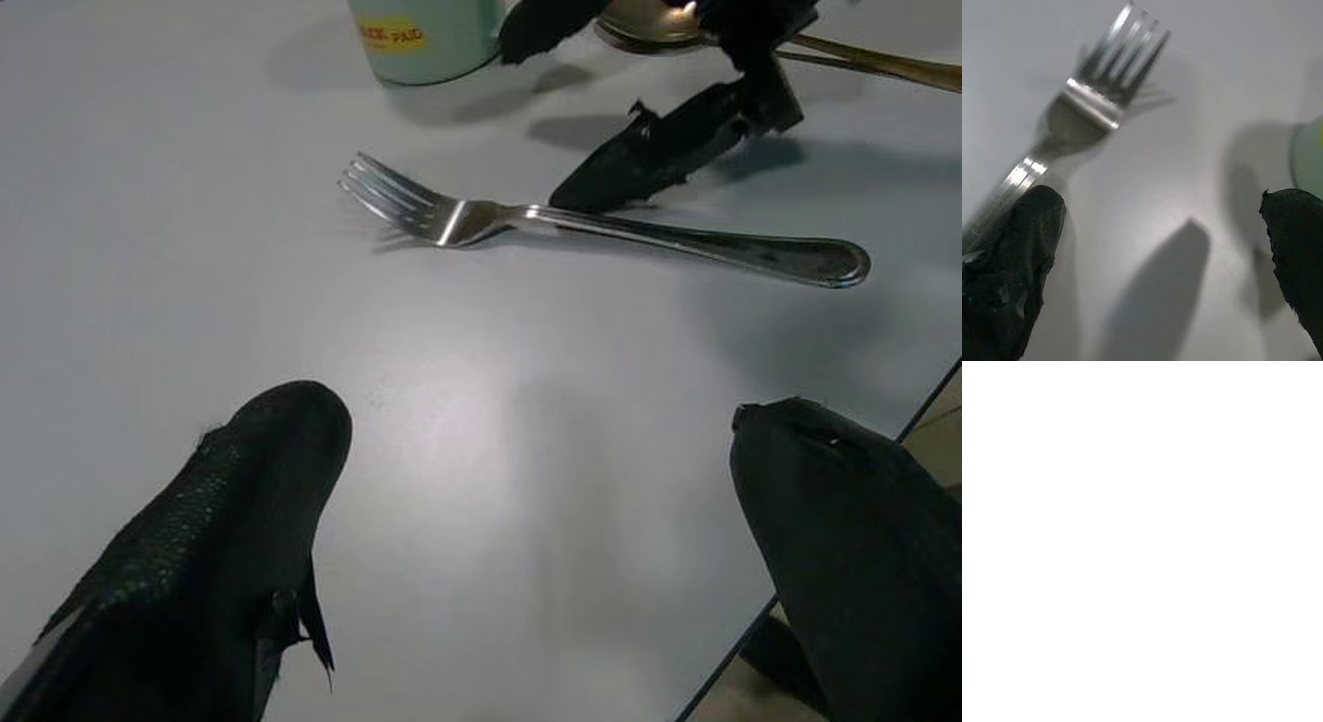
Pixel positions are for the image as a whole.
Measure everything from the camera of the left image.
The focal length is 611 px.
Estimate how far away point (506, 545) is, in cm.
17.3
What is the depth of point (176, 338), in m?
0.236
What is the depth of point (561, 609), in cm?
16.1
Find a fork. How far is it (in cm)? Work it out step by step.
Position in the image: (601, 227)
Edges: (342, 190), (859, 283)
Span in the image = sqrt((859 - 342)^2 + (283 - 190)^2) = 525 px
True span: about 20.3 cm
Depth = focal length * true span / span in the image = 611 * 20.3 / 525 = 23.6 cm
